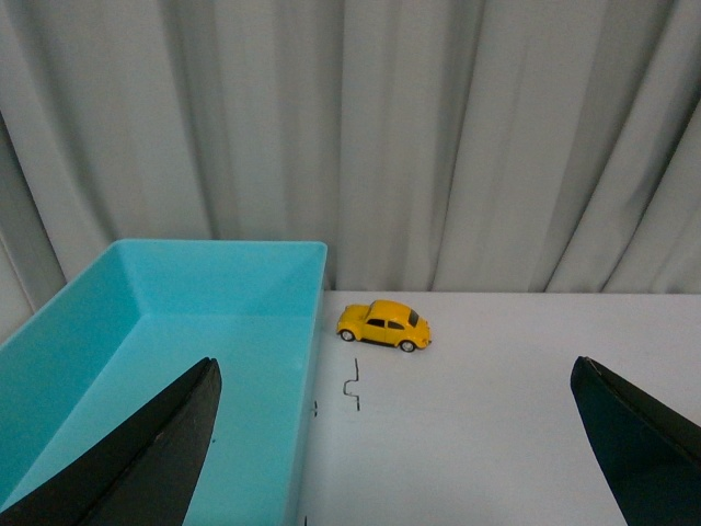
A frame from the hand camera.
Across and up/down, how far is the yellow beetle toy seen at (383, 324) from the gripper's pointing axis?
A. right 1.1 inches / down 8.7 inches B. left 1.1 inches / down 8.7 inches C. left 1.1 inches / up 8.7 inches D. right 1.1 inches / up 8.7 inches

A. right 1.1 inches / down 8.7 inches

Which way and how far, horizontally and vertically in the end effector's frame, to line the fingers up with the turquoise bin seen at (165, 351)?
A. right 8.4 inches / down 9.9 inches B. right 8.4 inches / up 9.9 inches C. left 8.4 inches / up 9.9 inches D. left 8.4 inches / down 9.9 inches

D. left 8.4 inches / down 9.9 inches

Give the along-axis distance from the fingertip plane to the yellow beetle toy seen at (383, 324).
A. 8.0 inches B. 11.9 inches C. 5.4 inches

B. 11.9 inches

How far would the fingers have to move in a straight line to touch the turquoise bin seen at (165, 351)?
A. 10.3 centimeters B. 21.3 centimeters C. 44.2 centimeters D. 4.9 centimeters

C. 44.2 centimeters

